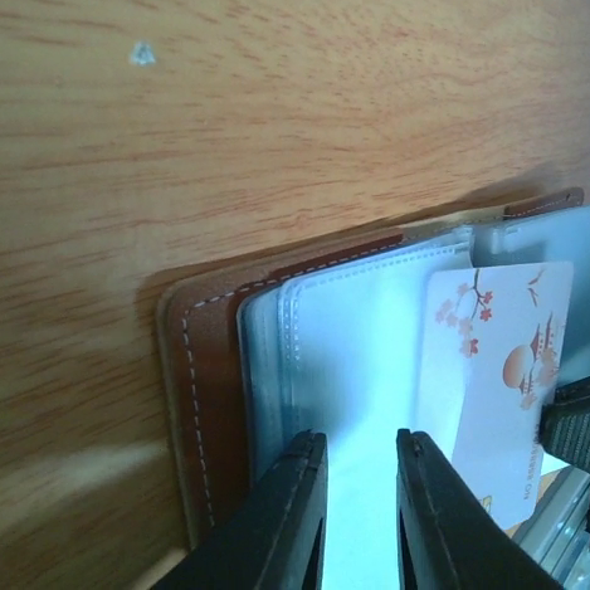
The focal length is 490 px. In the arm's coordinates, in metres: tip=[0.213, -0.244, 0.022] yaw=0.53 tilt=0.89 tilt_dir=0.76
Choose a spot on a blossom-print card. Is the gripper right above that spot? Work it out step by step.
Blossom-print card: pixel (495, 320)
Going straight down, the gripper lands at: (332, 443)
Gap right in the image ~ 0.052 m
Gap up in the image ~ 0.015 m
Image right, in the arm's axes = (cos(yaw), sin(yaw)) = (cos(0.53), sin(0.53)) = (0.863, 0.506)
Image up, in the arm's axes = (-sin(yaw), cos(yaw)) = (-0.506, 0.863)
Move = gap right * image right + gap up * image up = 0.052 * (0.863, 0.506) + 0.015 * (-0.506, 0.863) = (0.037, 0.039) m
Goal = tip + move = (0.213, -0.244) + (0.037, 0.039) = (0.250, -0.205) m
Distance to move = sqrt(0.037**2 + 0.039**2) = 0.054 m
Lined up (within 0.02 m)? 0.054 >= 0.02, so no
